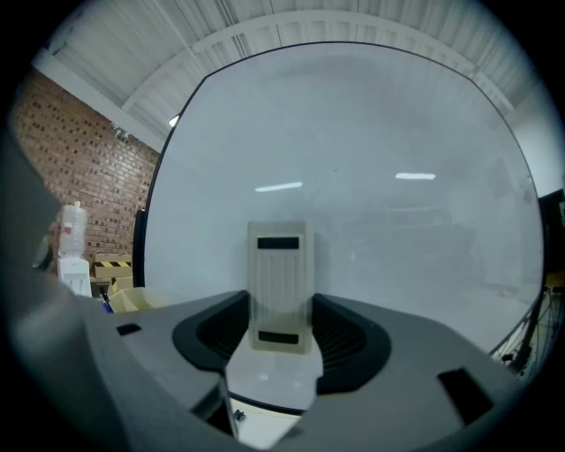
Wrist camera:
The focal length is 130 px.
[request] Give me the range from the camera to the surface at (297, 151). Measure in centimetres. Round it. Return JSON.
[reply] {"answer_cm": 15}
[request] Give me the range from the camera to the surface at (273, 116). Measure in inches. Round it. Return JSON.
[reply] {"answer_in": 7}
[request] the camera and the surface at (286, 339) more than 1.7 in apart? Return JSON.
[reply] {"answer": true}
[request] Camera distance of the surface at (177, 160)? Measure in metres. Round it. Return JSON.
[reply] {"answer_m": 0.21}
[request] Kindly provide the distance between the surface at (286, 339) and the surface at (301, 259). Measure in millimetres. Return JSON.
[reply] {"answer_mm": 67}
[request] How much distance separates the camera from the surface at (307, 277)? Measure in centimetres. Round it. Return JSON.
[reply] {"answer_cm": 8}
